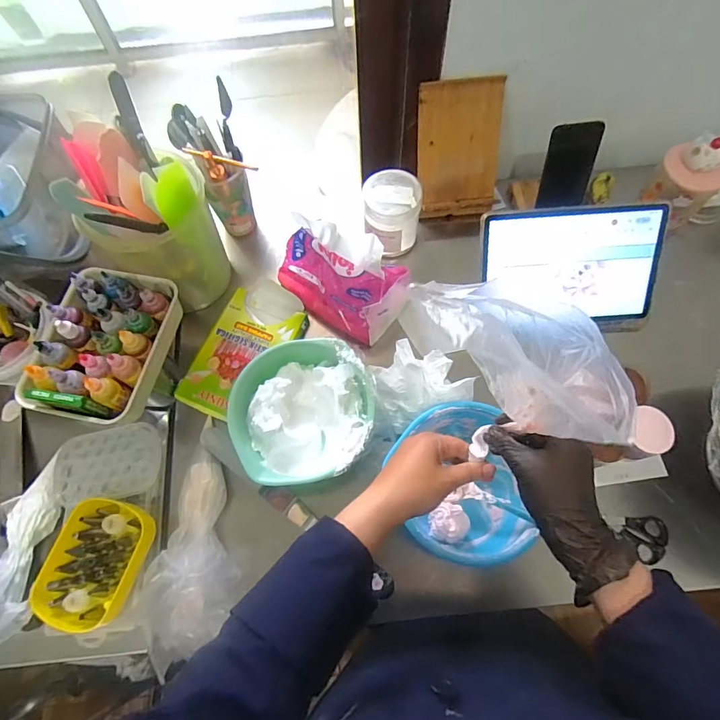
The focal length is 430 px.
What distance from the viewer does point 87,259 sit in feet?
1.965

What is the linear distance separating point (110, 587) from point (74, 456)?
17.3 centimetres

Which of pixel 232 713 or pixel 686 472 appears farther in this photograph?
pixel 686 472

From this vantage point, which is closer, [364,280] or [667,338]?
[364,280]

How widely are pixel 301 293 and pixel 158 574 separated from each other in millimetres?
411

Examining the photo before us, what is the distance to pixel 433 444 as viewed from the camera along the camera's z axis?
420 millimetres

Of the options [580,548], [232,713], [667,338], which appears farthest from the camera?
[667,338]

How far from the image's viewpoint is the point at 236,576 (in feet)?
1.741

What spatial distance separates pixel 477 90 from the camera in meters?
0.625

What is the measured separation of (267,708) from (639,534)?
1.596 ft

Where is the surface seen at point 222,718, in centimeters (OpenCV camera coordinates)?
(-9.1, 23.6, 28.6)

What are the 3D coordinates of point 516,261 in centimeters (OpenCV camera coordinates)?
(23.1, -14.6, 64.2)

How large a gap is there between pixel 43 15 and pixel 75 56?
6.40 inches

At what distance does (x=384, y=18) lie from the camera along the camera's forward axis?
606 mm

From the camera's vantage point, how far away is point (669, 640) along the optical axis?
0.302 m

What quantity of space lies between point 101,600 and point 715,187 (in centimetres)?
96.1

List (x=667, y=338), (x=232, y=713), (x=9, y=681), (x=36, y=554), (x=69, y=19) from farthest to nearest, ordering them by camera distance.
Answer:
(x=69, y=19)
(x=9, y=681)
(x=667, y=338)
(x=36, y=554)
(x=232, y=713)

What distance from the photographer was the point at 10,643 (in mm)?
533

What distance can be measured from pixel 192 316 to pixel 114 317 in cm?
15.1

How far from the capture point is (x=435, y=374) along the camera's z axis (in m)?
0.572

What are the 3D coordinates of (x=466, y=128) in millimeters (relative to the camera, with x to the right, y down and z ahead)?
(162, -352, 660)

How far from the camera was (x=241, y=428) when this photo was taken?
1.871ft
